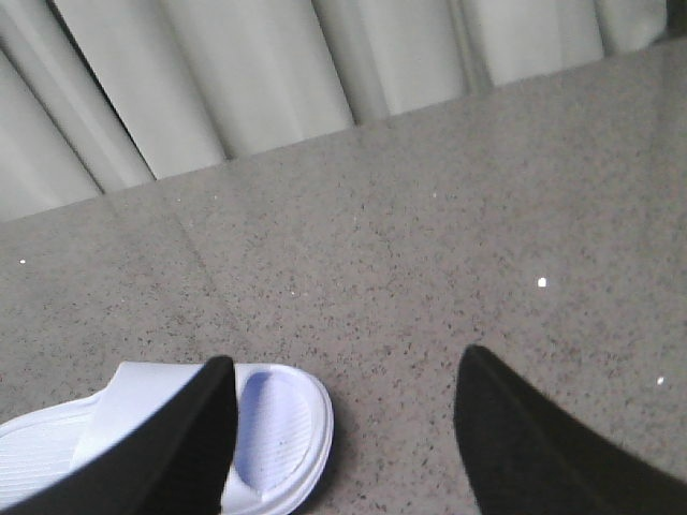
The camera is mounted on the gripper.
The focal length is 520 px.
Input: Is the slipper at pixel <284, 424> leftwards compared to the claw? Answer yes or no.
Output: Yes.
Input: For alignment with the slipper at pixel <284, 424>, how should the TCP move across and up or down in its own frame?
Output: Left 3.4 cm, then down 12.5 cm.
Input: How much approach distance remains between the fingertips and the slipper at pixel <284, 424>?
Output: 14.2 cm.
